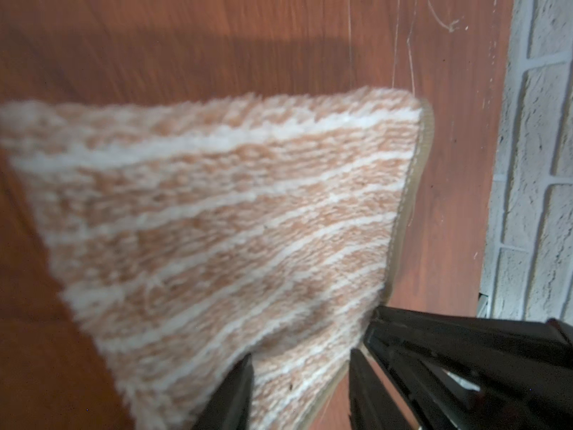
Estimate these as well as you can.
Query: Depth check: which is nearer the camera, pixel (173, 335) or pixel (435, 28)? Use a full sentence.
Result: The nearer to the camera, of pixel (173, 335) and pixel (435, 28), is pixel (173, 335).
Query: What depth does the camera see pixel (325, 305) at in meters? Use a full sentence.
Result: In this image, the depth of pixel (325, 305) is roughly 0.113m.
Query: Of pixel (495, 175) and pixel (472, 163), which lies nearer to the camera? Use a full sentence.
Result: From the camera's viewpoint, the closer of pixel (495, 175) and pixel (472, 163) is pixel (472, 163).
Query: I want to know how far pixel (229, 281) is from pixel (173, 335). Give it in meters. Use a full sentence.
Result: In the real scene, pixel (229, 281) and pixel (173, 335) are separated by 0.021m, point to point.
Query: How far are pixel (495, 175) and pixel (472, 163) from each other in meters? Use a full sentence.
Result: Going straight from pixel (495, 175) to pixel (472, 163) covers 0.173m.
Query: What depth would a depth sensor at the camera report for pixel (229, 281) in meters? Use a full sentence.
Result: Pixel (229, 281) is at a depth of 0.082m.
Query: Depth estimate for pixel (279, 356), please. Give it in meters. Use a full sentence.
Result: Looking through the camera, pixel (279, 356) is about 0.101m away.
